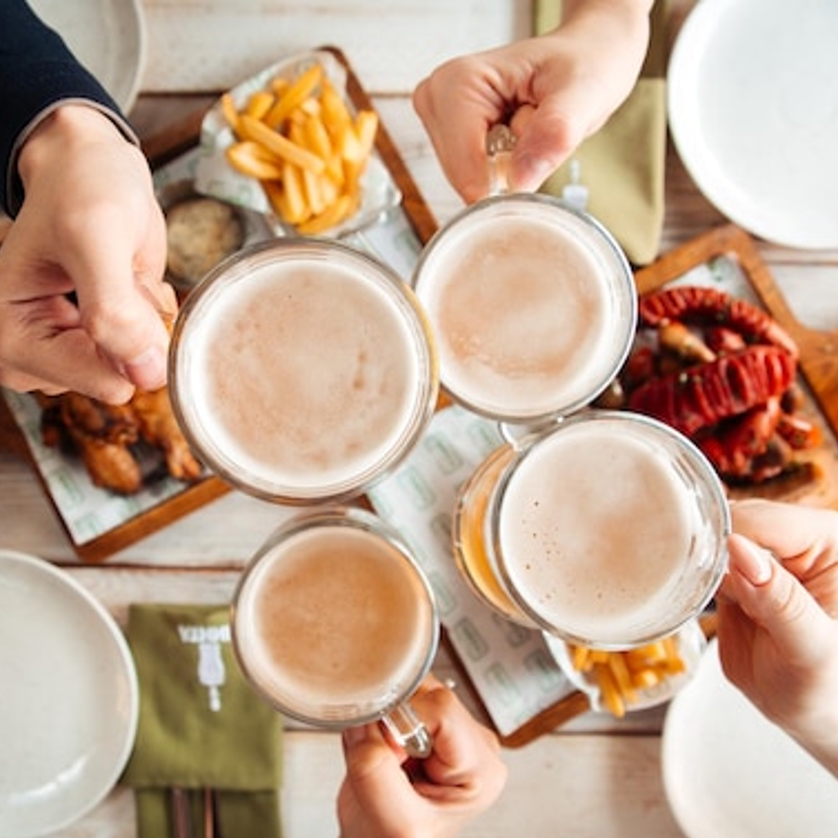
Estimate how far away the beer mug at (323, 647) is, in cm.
56.7
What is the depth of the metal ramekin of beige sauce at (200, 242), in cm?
64.3
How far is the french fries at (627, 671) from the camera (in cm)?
62.5
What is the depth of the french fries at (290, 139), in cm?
62.2
